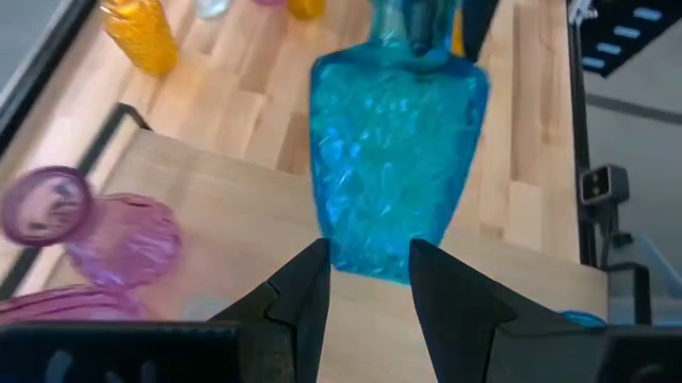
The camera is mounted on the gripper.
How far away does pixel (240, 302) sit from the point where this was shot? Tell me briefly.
2.5 inches from the camera.

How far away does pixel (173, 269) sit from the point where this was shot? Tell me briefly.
9.7 inches from the camera.

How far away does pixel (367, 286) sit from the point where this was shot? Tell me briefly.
10.1 inches from the camera.

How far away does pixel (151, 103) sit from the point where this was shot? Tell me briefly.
17.9 inches from the camera.

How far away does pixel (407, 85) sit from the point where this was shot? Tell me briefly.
4.8 inches from the camera.

